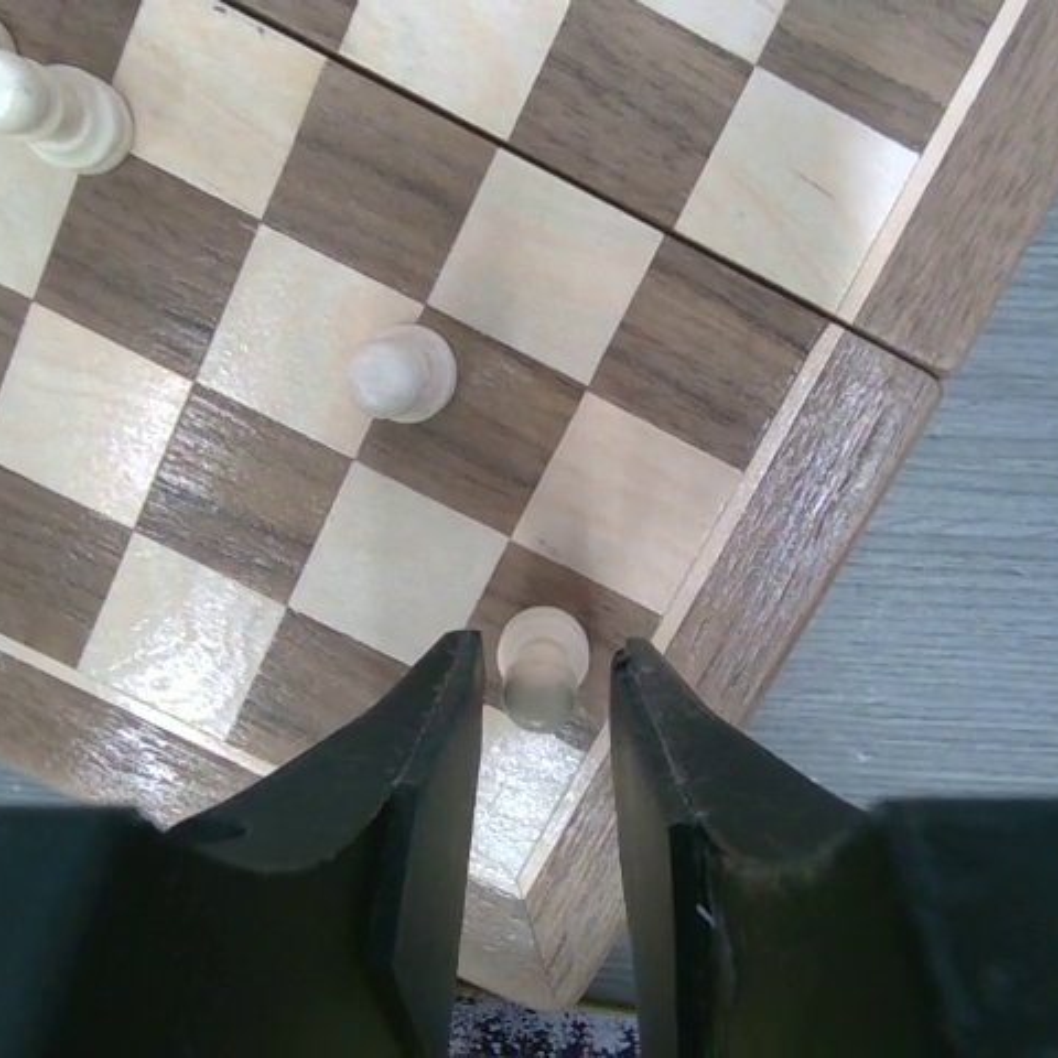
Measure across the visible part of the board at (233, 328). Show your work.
Physical span: about 14.2 cm
Opposite edges: (29, 770), (357, 62)
Span in pixels = sqrt((357 - 29)^2 + (770 - 62)^2) = 780 px
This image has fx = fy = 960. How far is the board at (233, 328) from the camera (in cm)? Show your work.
Depth = focal length * physical span / span in pixels = 960 * 14.2 / 780 = 17.5 cm
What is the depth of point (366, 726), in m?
0.102
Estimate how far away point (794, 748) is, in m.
0.203
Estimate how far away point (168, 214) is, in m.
0.159
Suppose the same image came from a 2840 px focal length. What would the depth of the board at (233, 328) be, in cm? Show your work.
Depth = focal length * physical span / span in pixels = 2840 * 14.2 / 780 = 51.7 cm
